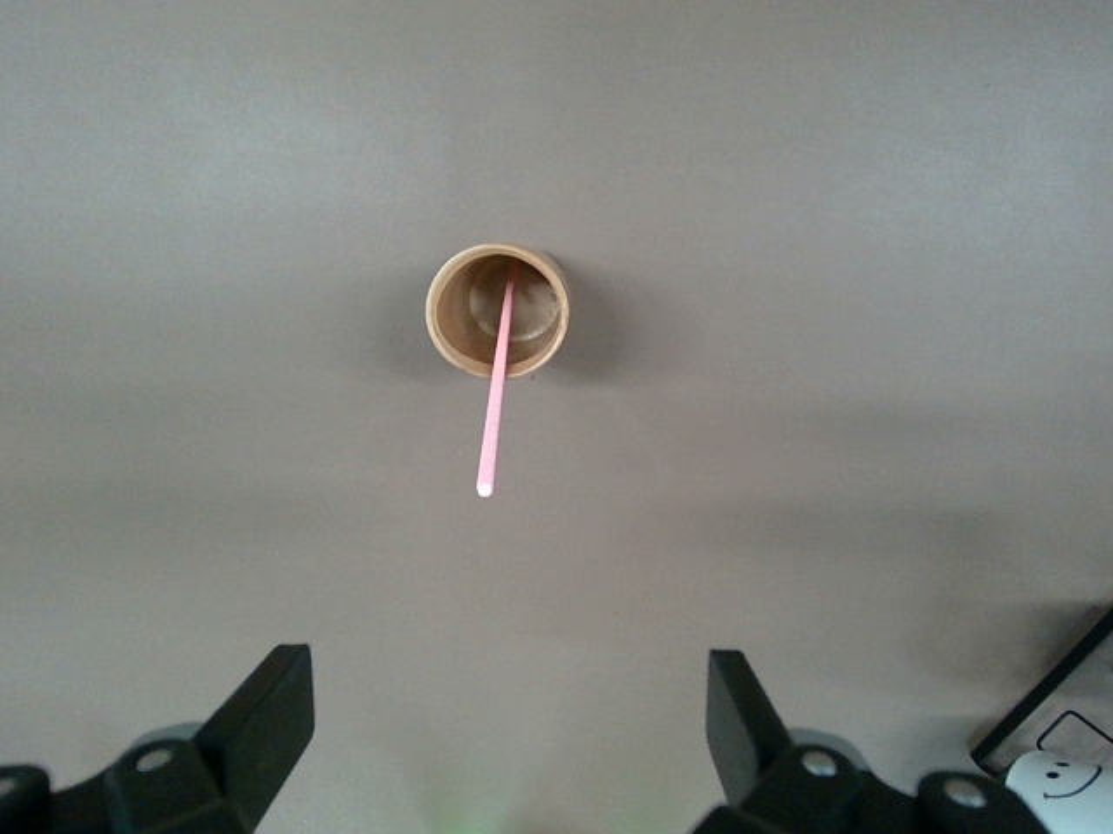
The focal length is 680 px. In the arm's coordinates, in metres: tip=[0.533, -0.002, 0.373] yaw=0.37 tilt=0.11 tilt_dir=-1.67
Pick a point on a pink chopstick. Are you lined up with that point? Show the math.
Pink chopstick: pixel (489, 456)
Spot straight below the gripper: (566, 392)
Error right in the image ≈ -0.035 m
Error up in the image ≈ -0.001 m
Image right, in the arm's axes = (cos(yaw), sin(yaw)) = (cos(0.37), sin(0.37)) = (0.932, 0.362)
Image up, in the arm's axes = (-sin(yaw), cos(yaw)) = (-0.362, 0.932)
Move = error right · image right + error up · image up = -0.035 · (0.932, 0.362) + (-0.001) · (-0.362, 0.932) = (-0.032, -0.014) m
New position = tip + move = (0.533, -0.002) + (-0.032, -0.014) = (0.501, -0.016) m
Length of the move = √((-0.032)² + (-0.014)²) = 0.035 m
Lined up (within 0.02 m)? 0.035 ≥ 0.02, so no
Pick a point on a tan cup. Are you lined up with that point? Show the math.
Tan cup: pixel (461, 330)
Spot straight below the gripper: (566, 392)
Error right in the image ≈ -0.067 m
Error up in the image ≈ 0.055 m
Image right, in the arm's axes = (cos(yaw), sin(yaw)) = (cos(0.37), sin(0.37)) = (0.932, 0.362)
Image up, in the arm's axes = (-sin(yaw), cos(yaw)) = (-0.362, 0.932)
Move = error right · image right + error up · image up = -0.067 · (0.932, 0.362) + 0.055 · (-0.362, 0.932) = (-0.082, 0.027) m
New position = tip + move = (0.533, -0.002) + (-0.082, 0.027) = (0.451, 0.025) m
Length of the move = √((-0.082)² + 0.027²) = 0.086 m
Lined up (within 0.02 m)? 0.086 ≥ 0.02, so no
